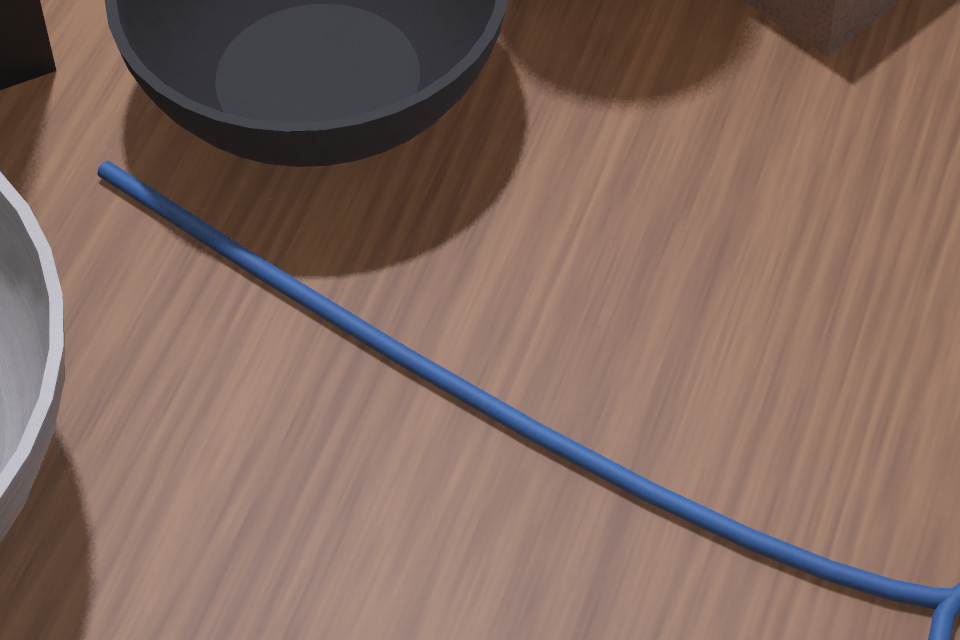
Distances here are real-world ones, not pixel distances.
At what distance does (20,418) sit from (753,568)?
17.3 cm

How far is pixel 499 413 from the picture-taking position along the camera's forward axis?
0.562 metres

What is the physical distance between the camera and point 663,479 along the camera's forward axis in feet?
1.819

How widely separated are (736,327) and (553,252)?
52 millimetres

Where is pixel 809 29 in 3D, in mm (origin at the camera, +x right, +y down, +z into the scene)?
(90, -79, 636)

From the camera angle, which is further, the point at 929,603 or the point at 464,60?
the point at 464,60

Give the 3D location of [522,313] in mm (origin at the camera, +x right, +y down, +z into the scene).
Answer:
(11, -2, 586)

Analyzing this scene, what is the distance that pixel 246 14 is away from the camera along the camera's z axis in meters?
0.645

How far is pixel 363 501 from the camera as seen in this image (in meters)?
0.552

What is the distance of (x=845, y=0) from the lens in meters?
0.625

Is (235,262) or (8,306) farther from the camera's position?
(235,262)

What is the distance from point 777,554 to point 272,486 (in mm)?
120

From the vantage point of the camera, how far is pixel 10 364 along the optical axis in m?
0.550

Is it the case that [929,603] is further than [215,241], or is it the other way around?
[215,241]

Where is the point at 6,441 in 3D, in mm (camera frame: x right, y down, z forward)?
(-110, 28, 540)

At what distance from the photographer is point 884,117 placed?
0.624 metres

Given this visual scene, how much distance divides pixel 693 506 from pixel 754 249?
0.084 m

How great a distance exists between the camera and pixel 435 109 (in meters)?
0.587

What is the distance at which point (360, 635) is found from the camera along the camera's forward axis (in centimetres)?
53.0

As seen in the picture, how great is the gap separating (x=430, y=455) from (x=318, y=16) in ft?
0.488
